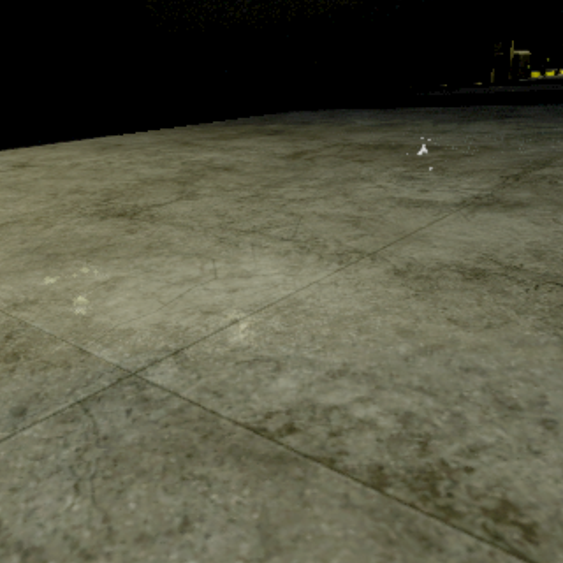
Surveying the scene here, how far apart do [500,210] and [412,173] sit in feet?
2.24

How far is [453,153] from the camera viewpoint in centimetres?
270

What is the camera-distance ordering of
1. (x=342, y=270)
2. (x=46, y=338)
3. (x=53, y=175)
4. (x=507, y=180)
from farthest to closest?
1. (x=53, y=175)
2. (x=507, y=180)
3. (x=342, y=270)
4. (x=46, y=338)

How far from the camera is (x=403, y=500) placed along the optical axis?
21.9 inches

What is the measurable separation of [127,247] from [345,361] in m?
0.81

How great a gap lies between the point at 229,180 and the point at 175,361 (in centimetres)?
159

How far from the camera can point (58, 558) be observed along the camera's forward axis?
49 centimetres

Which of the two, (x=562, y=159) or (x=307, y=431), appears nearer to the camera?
(x=307, y=431)

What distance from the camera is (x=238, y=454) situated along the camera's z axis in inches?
24.5

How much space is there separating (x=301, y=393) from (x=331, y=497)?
19 cm

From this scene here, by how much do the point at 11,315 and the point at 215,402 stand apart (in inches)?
20.5

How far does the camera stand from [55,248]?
1.44 m

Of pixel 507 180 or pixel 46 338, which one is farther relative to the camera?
pixel 507 180

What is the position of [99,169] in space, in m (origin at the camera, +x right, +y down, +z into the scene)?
(-0.96, -0.59, 2.85)

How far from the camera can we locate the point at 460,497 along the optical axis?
56 cm

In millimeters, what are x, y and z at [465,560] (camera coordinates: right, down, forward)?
(149, 229, 491)

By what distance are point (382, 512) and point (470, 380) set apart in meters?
0.28

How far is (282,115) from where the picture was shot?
6.30 meters

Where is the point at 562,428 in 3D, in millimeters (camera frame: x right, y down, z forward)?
(306, 161, 661)

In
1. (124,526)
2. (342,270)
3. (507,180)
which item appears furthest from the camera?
(507,180)

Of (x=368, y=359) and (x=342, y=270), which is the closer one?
(x=368, y=359)

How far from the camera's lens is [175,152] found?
3.42 metres

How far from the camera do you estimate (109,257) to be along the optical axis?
1343 millimetres
